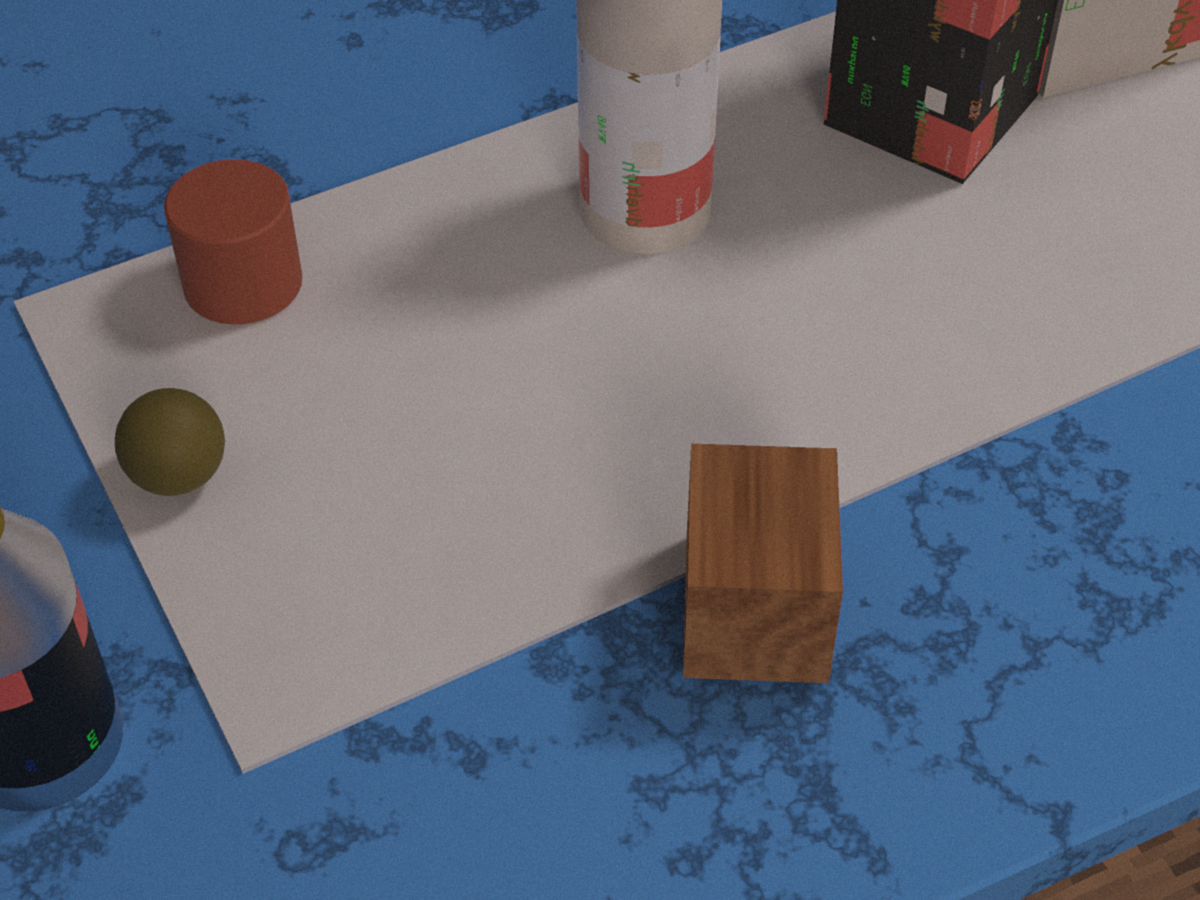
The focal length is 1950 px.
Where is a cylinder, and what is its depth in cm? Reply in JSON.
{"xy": [234, 241], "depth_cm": 74.9}
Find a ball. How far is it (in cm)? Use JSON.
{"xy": [169, 441], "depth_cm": 69.8}
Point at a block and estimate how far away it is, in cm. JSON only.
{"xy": [762, 563], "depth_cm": 63.9}
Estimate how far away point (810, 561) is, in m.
0.639
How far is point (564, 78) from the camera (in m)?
0.887
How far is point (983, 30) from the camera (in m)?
0.775
